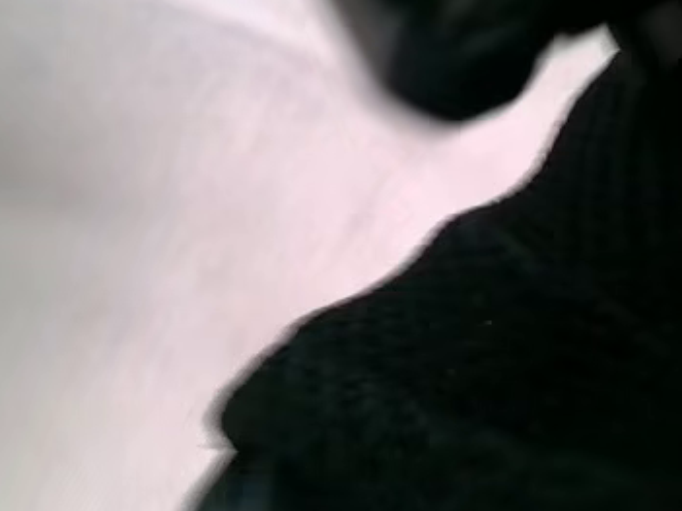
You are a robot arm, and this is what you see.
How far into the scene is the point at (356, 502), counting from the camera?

about 6.7 centimetres

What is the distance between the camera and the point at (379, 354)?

about 7.0 centimetres

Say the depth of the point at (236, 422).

about 7.6 centimetres

